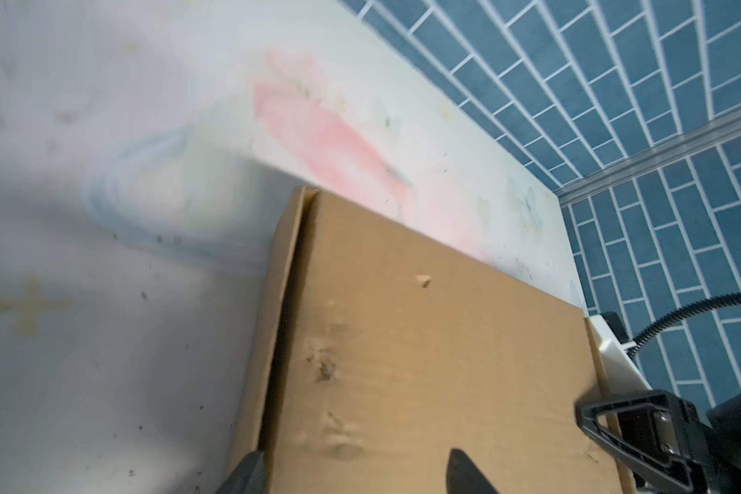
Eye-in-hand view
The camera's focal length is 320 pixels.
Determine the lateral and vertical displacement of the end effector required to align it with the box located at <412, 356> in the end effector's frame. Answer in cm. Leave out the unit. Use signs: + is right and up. (+3.5, -2.4)
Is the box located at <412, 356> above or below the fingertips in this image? above
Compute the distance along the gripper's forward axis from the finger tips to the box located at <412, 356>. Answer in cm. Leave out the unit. 7.6
